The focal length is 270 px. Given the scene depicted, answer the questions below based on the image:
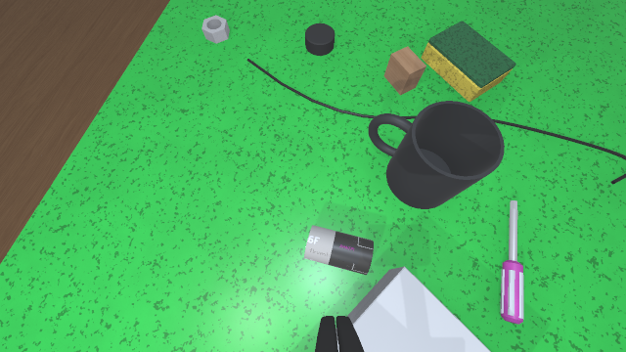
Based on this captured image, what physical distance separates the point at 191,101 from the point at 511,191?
0.400 metres

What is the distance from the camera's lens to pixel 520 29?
392mm

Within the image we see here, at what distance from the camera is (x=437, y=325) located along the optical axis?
20.5 centimetres

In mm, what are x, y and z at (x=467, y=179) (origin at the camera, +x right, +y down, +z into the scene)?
(121, 3, 210)

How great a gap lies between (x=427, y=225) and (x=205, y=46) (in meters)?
0.379

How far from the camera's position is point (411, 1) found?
0.417 metres

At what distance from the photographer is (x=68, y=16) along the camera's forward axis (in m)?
1.452

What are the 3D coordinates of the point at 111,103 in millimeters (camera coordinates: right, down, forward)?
(-263, -95, 348)

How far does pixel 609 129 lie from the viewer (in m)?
0.327

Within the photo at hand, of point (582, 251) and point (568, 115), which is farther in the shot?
point (568, 115)

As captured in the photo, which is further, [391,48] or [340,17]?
[340,17]

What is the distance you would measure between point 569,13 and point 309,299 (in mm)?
555

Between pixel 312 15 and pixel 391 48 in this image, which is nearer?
pixel 391 48

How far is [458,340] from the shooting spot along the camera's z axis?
20.1 centimetres

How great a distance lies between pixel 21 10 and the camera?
1473 millimetres

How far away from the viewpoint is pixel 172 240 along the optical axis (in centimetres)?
28.1

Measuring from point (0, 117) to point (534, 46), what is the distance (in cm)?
191.5
